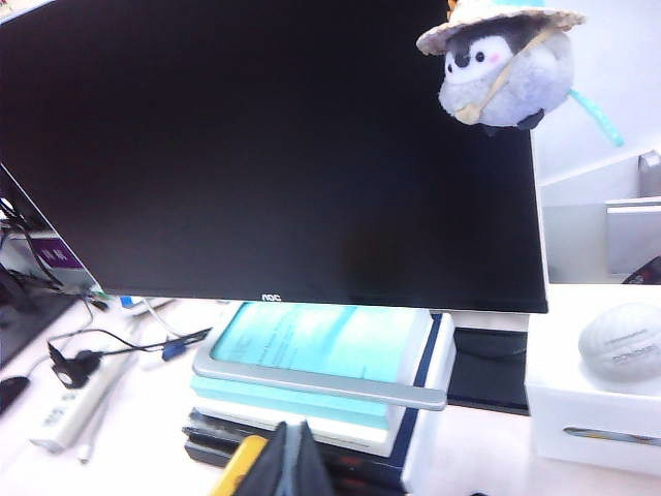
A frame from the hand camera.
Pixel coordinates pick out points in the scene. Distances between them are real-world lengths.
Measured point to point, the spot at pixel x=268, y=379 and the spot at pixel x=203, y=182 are 237 mm apart.
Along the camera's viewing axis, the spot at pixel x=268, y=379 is 522 mm out.
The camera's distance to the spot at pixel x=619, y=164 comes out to 525 mm.
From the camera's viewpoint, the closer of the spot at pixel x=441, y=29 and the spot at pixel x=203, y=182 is the spot at pixel x=441, y=29.
